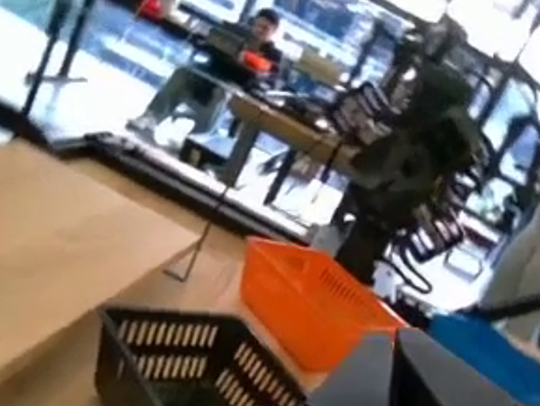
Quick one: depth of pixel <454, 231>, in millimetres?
About 603 millimetres.

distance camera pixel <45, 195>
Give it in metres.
About 0.516 metres.

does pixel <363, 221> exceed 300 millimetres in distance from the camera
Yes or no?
Yes.

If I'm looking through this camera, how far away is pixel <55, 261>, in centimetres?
About 42.1 centimetres.

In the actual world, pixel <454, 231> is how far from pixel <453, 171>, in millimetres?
About 62 millimetres.

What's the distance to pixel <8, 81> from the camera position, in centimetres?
About 397.4 centimetres.

